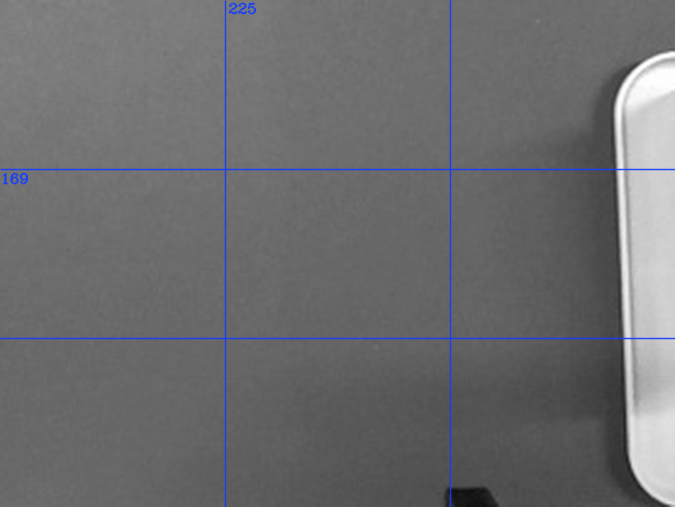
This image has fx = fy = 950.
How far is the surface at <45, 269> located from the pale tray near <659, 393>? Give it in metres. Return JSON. {"answer_m": 0.329}
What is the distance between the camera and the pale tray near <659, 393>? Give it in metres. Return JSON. {"answer_m": 0.522}
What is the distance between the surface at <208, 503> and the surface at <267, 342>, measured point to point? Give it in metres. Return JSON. {"answer_m": 0.093}
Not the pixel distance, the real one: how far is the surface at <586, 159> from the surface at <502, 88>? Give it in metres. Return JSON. {"answer_m": 0.060}
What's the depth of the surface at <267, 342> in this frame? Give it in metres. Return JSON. {"answer_m": 0.507}
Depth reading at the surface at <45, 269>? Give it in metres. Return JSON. {"answer_m": 0.485}
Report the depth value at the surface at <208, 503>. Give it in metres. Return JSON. {"answer_m": 0.515}
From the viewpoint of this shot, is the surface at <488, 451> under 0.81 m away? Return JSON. {"answer": true}
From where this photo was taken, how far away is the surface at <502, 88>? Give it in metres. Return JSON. {"answer_m": 0.509}
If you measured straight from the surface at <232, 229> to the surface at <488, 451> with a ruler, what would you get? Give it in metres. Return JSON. {"answer_m": 0.184}
